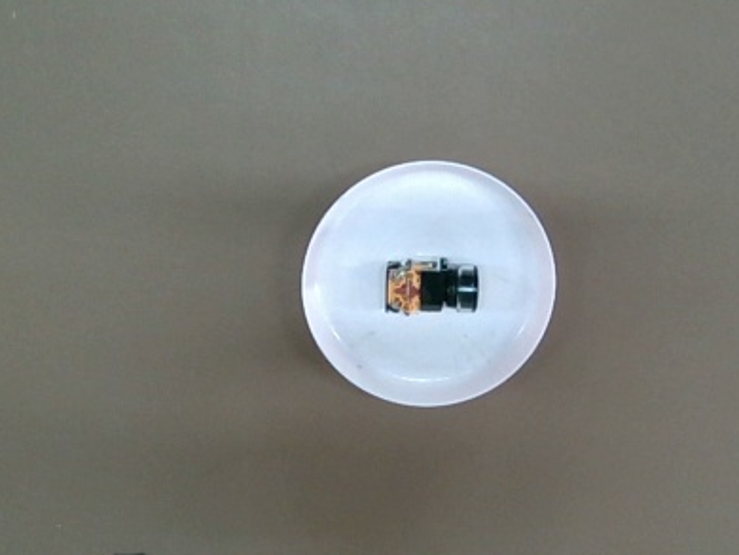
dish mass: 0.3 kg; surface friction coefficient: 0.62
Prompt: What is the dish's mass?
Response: The dish's mass is 0.3 kg.

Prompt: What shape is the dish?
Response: The dish is round.

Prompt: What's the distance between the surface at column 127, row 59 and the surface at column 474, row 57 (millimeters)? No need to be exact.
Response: 236 millimeters

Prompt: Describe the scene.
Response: A white dish sits on a plain grey-brown surface, seen from above. A small black and orange part with a rounded end lies in the middle of it. The rest of the surface is almost entirely bare.

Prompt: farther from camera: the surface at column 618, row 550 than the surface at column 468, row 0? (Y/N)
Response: Y

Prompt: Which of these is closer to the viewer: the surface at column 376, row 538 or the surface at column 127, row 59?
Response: the surface at column 127, row 59

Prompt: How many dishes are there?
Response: Just one.

